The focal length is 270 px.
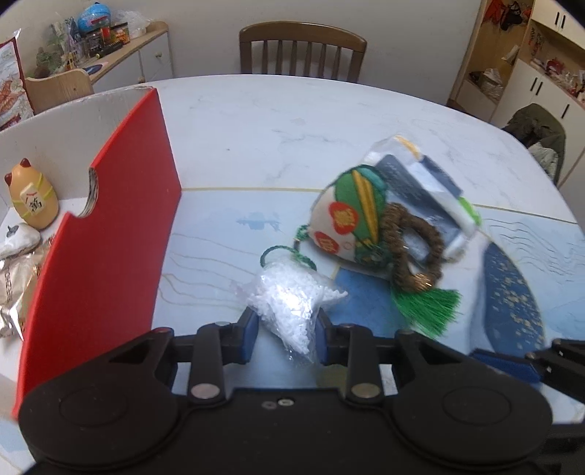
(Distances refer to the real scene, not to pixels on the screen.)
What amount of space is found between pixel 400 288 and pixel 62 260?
0.666ft

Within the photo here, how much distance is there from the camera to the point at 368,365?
0.07 m

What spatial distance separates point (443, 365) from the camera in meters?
0.06

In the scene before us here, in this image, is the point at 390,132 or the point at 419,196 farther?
the point at 390,132

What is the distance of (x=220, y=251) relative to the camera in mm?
205

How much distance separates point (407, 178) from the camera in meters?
0.20

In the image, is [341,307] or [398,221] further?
[341,307]

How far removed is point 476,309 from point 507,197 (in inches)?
8.52

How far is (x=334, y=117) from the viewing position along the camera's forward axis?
1.093ft

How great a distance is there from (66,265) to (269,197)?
0.595 ft

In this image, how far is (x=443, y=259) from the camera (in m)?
0.20

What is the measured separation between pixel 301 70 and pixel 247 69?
0.686 feet

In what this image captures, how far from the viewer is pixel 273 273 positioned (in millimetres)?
161

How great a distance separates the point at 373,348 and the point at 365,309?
0.11 m

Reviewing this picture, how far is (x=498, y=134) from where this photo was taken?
0.41 meters

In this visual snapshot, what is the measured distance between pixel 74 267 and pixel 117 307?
4.3 centimetres

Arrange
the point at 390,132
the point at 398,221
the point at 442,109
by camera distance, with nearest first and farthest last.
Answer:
the point at 398,221
the point at 390,132
the point at 442,109

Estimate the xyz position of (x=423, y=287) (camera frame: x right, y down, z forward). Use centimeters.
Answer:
(10.0, 2.8, 18.3)

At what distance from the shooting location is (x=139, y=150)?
14.2 centimetres

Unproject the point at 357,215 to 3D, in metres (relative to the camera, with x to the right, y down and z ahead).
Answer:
(0.044, -0.022, 0.167)

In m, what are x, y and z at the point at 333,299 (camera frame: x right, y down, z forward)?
(0.027, 0.030, 0.159)

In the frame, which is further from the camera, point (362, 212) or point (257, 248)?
point (257, 248)

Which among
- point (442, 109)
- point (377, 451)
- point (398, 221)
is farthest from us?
point (442, 109)
